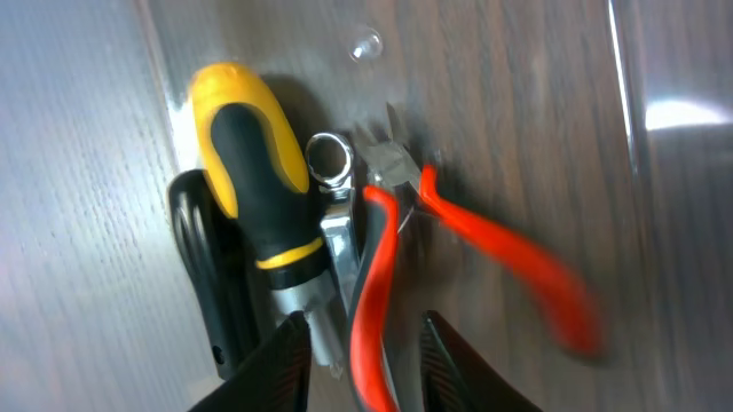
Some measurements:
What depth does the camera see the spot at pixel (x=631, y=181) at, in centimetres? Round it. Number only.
13
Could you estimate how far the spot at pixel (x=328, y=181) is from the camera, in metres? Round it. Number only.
0.13
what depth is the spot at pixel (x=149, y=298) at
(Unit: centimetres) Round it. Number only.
16
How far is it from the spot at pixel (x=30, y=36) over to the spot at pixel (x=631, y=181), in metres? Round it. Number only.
0.24
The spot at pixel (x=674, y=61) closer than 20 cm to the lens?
Yes.
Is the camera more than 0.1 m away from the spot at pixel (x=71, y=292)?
Yes.
